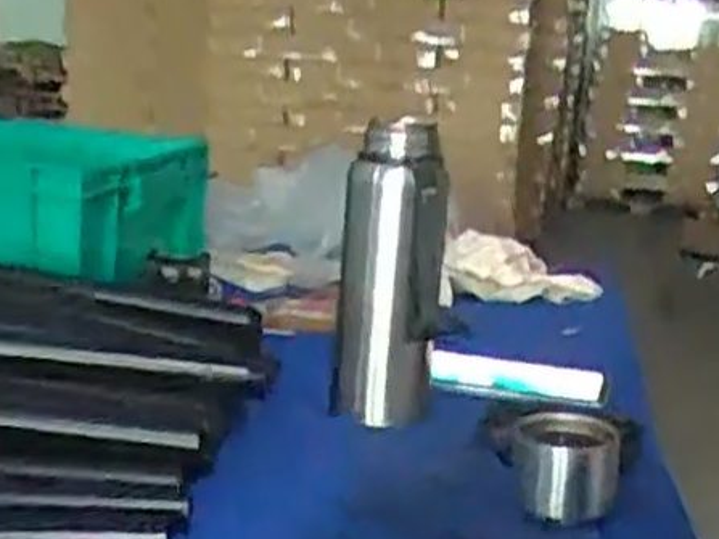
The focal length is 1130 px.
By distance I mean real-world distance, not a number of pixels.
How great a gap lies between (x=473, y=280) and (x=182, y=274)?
0.364 meters

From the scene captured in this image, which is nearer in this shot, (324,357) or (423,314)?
(423,314)

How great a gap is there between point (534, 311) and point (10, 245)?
0.585 m

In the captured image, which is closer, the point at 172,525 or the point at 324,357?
the point at 172,525

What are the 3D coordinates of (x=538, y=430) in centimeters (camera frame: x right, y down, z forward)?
(11.6, 10.4, 73.2)

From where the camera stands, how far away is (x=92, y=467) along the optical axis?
66.3cm

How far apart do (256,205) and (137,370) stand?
0.735 m

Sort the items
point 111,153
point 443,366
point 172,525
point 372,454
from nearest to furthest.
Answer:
point 172,525 → point 372,454 → point 443,366 → point 111,153

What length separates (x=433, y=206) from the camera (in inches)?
33.91

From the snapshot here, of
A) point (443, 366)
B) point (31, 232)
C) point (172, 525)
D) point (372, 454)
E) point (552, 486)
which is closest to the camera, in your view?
point (172, 525)

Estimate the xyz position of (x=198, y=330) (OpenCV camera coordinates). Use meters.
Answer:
(-0.126, 0.048, 0.893)

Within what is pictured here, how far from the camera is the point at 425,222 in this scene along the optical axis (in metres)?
0.860

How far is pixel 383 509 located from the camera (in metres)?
0.714

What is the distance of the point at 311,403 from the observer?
925 mm

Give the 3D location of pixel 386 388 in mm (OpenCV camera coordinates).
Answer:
(21, 92, 875)

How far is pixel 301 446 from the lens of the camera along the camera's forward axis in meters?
0.803

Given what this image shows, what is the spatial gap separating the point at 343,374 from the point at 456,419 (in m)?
0.116

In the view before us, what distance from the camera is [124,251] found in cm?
124.1

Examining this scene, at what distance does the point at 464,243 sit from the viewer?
53.89 inches

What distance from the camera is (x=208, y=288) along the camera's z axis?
113.8 centimetres

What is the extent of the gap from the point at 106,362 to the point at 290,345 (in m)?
0.333

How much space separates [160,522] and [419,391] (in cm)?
31.2
